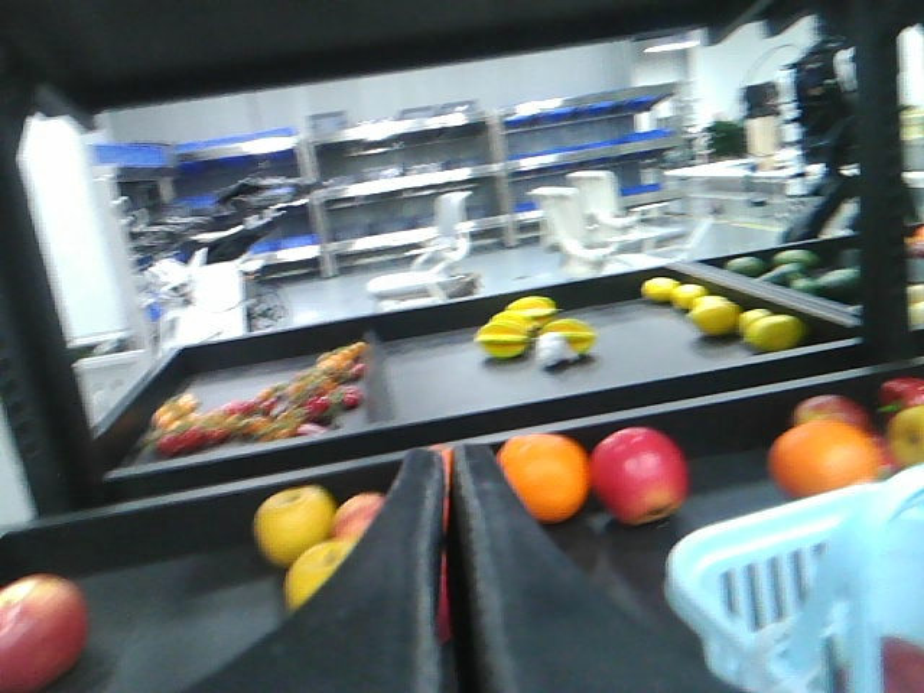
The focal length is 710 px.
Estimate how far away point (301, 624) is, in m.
0.07
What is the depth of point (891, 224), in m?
0.87
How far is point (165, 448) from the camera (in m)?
1.09
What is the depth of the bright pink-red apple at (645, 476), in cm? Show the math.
Physical size ≈ 9.4 cm
Endpoints: (591, 476), (687, 476)
Size in pixels = 687 − 591 = 96 px
Depth = focal length × physical size / size in pixels = 710 × 9.4 / 96 = 69.5 cm
